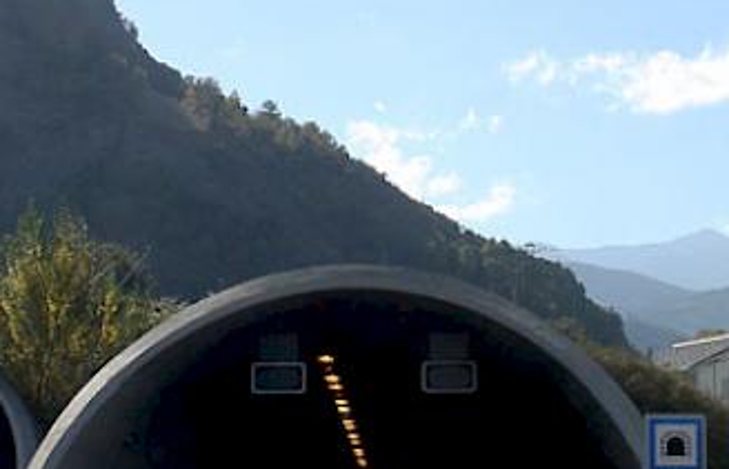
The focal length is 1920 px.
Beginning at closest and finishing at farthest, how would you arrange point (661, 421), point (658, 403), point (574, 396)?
point (661, 421)
point (574, 396)
point (658, 403)

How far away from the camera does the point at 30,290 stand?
65.4m

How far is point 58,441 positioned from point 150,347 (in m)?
2.32

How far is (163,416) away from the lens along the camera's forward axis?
40031mm

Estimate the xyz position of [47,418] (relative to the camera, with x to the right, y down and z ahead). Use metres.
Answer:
(-10.32, 6.01, 62.43)

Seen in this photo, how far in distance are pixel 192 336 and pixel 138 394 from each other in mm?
1771

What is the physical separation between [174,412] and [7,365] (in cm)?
2523

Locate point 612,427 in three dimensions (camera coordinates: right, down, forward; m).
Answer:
(4.37, 3.41, 33.70)

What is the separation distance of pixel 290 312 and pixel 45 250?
30.2 meters

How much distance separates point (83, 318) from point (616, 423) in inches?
1403

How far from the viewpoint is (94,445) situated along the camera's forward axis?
33.8 metres

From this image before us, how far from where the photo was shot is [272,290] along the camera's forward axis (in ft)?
110

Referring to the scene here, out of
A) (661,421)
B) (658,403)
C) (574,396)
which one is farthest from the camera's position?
(658,403)

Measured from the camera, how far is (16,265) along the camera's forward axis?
2598 inches

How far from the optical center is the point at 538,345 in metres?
33.8

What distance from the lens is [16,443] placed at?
56232 mm

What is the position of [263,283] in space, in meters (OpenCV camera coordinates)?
(-1.79, 0.86, 33.85)

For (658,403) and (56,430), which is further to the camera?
(658,403)

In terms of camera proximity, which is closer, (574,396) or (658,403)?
(574,396)

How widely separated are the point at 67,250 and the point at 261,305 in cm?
3333

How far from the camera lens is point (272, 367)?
125ft

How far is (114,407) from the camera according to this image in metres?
33.6
